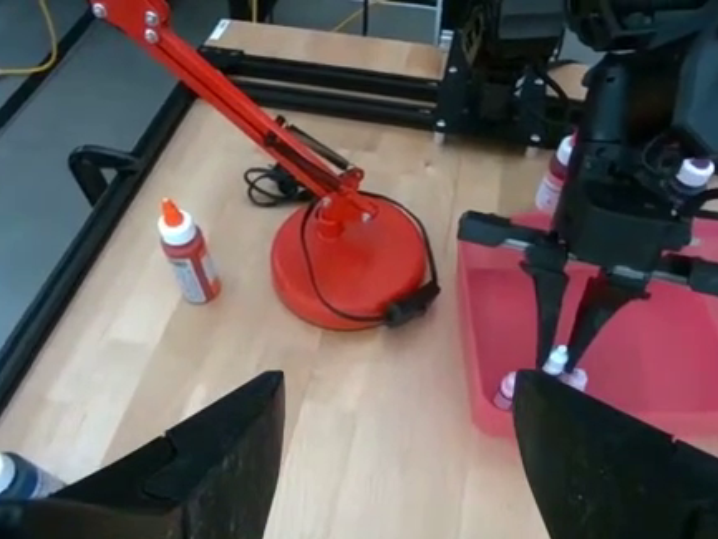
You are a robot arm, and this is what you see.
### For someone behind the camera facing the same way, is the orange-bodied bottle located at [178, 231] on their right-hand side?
no

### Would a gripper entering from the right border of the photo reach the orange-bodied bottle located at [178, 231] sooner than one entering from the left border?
no

